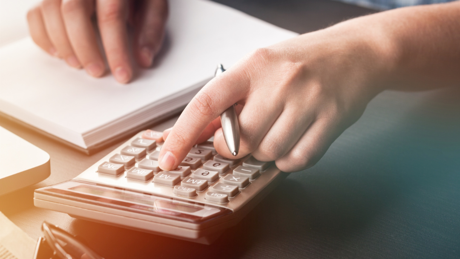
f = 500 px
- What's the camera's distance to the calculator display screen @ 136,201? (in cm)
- 32.8 cm.
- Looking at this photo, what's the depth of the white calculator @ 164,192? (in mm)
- 349 mm.
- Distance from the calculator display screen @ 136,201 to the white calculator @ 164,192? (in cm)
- 2.6 cm.
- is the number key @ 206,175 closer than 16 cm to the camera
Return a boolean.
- False
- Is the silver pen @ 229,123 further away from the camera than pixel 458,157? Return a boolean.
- False
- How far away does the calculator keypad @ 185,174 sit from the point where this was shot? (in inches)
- 14.5 in.
